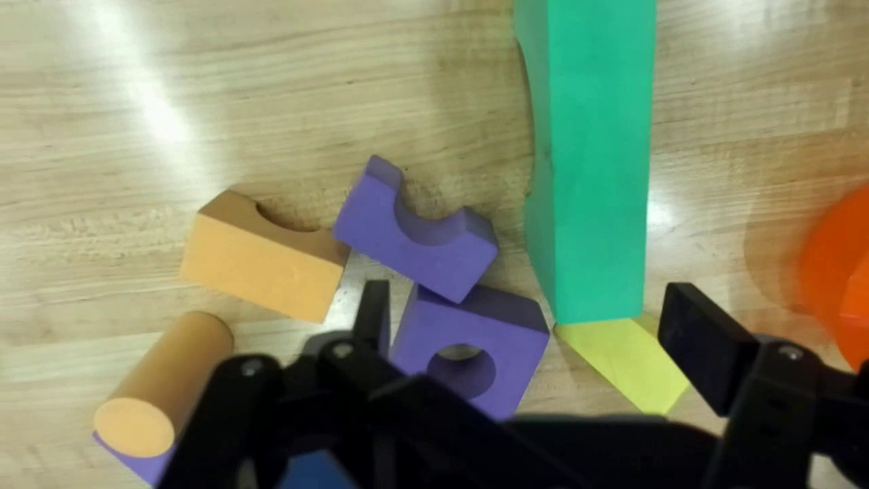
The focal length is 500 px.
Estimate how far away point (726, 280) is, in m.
0.295
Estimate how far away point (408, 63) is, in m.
0.245
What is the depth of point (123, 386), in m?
0.243
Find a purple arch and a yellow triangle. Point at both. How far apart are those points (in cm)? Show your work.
Purple arch: pixel (421, 238), depth ≈ 25.2 cm
Yellow triangle: pixel (629, 367), depth ≈ 27.6 cm
Difference in the image plane ≈ 13.5 cm
Depth difference = 27.6 - 25.2 = 2.4 cm
Straight-line distance = √(difference in the image plane² + depth difference²) = √(13.5² + 2.4²) = 13.7 cm
